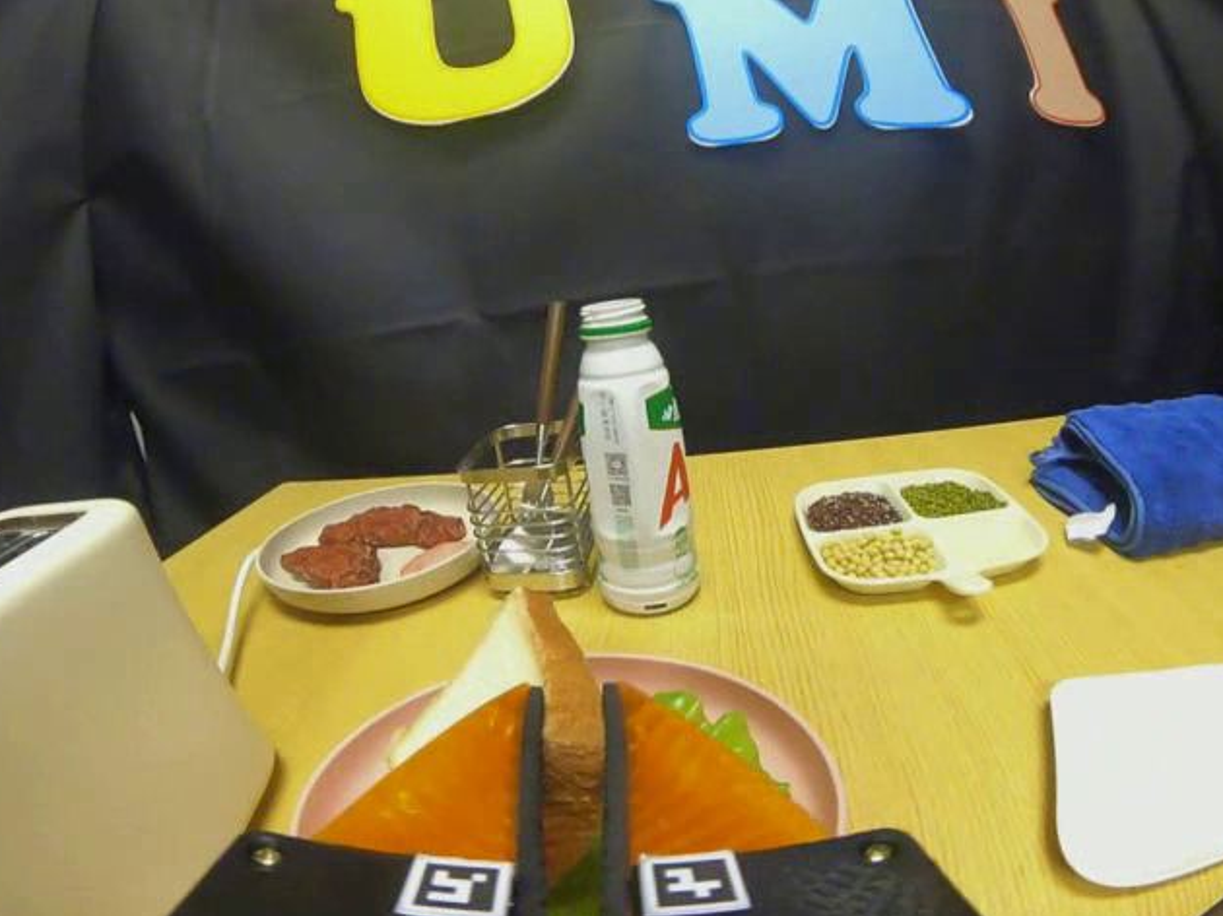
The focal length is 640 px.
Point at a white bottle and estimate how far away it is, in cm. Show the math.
Position in the image: (637, 466)
Endpoints: (586, 462), (684, 450)
Size in the image = sqrt((684 - 586)**2 + (462 - 450)**2) = 99 px
Real size ~ 5.5 cm
Distance from the camera = focal length * real size / size in the image = 640 * 5.5 / 99 = 35.6 cm
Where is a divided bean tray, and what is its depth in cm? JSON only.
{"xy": [921, 528], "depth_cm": 37.3}
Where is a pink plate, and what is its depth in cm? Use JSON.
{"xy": [796, 753], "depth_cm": 20.8}
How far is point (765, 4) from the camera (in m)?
0.579
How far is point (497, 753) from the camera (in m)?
0.105
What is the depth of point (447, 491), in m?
0.583
